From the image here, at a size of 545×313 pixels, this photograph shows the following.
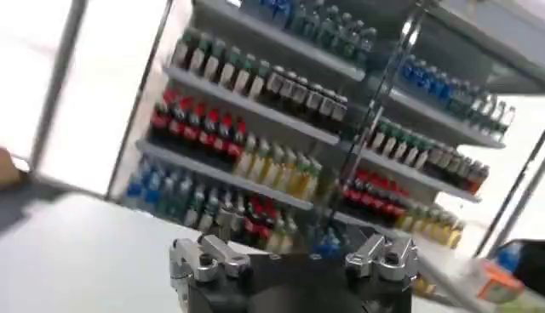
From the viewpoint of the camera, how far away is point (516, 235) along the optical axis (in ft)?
8.175

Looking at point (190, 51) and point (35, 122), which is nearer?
point (190, 51)

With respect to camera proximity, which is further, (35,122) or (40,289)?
(35,122)

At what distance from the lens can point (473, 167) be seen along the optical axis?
64.15 inches

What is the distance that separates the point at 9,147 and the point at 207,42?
1.498m

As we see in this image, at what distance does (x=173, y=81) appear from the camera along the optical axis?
154.1 cm

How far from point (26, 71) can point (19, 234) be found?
70.49 inches

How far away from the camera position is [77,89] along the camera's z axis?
1710mm

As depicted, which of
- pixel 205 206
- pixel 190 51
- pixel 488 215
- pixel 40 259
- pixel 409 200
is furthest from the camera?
pixel 488 215

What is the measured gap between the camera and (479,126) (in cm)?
164.3

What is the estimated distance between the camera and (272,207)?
1.499 metres

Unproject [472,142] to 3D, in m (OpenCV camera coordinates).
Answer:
(1.247, -0.112, 1.748)

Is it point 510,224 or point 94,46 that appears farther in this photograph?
point 510,224

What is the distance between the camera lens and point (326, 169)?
1451 millimetres

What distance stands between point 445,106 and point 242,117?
1.160 meters

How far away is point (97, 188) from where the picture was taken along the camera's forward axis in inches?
73.78

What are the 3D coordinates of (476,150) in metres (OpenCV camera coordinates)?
(1.532, -0.076, 2.102)

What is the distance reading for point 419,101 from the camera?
1485 millimetres

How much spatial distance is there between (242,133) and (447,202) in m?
1.545

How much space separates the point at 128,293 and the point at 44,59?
190.0 centimetres

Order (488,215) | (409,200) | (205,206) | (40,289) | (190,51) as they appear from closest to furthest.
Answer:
(40,289)
(190,51)
(205,206)
(409,200)
(488,215)

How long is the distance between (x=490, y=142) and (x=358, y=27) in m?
1.042

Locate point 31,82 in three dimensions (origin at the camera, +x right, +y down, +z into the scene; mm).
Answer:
(-1459, -466, 1680)
